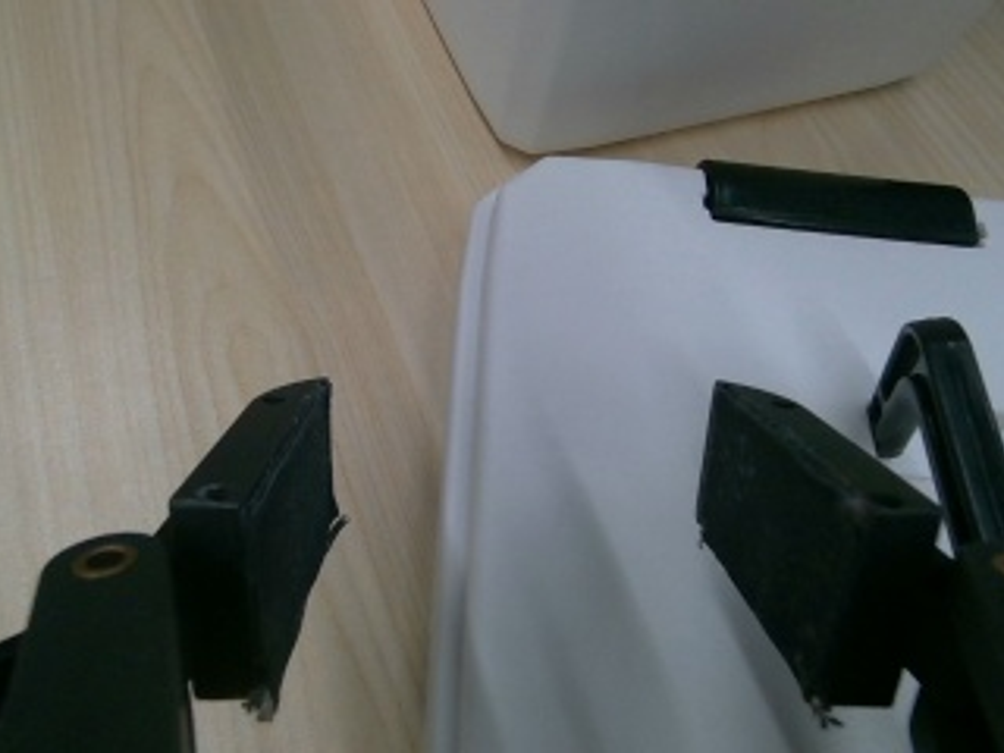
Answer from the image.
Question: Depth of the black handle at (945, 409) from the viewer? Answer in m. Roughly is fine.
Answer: Somewhere near 0.10 metres.

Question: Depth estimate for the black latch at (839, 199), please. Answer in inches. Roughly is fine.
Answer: 6 inches from the camera.

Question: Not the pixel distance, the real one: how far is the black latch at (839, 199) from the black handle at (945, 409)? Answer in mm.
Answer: Approximately 81 millimetres.

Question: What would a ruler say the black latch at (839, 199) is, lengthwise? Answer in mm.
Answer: 66 millimetres end to end.

